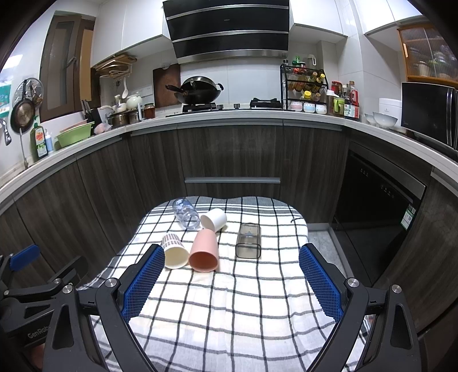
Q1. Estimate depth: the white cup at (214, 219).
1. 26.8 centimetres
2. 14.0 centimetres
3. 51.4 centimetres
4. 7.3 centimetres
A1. 3

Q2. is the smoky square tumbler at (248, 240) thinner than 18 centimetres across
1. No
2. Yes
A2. 2

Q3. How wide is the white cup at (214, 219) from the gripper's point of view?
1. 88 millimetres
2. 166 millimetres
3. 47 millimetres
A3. 1

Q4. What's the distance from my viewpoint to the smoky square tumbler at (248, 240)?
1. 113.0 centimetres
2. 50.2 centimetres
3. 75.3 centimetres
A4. 2

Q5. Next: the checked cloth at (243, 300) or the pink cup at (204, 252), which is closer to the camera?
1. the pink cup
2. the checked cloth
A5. 2

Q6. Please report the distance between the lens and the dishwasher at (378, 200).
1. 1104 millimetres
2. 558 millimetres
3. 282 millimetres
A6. 2

